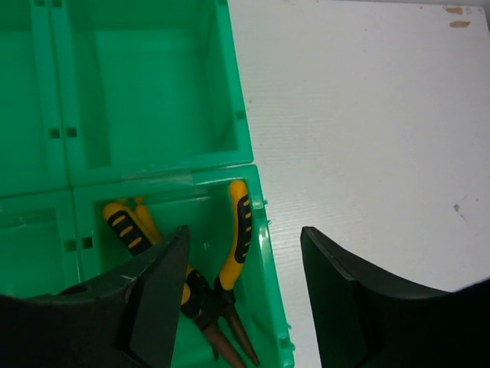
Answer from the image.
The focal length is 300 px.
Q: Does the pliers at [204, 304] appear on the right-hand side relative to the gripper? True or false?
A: False.
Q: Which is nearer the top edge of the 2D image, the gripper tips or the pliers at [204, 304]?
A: The gripper tips.
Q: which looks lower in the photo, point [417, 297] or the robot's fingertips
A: Point [417, 297].
